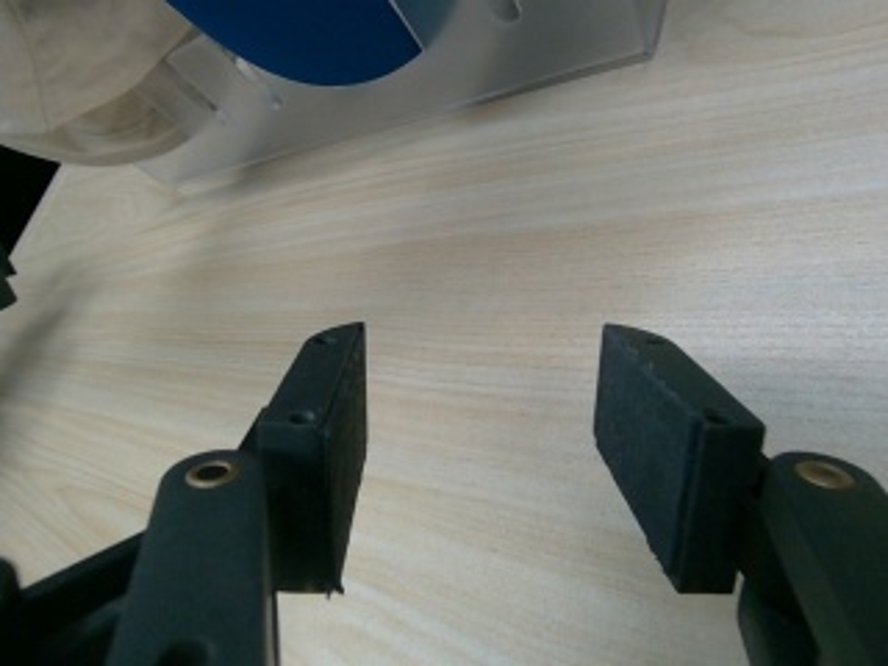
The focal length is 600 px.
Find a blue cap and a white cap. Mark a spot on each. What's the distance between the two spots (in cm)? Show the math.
Blue cap: at (303, 31), depth ~ 20.2 cm
White cap: at (23, 67), depth ~ 20.3 cm
Gap across the image ~ 9.6 cm
Depth gap = 20.3 - 20.2 = 0.1 cm
Distance = sqrt(gap across the image**2 + depth gap**2) = sqrt(9.6**2 + 0.1**2) = 9.6 cm
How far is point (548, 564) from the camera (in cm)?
13.8
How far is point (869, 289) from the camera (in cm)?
12.3
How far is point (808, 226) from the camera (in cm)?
13.5
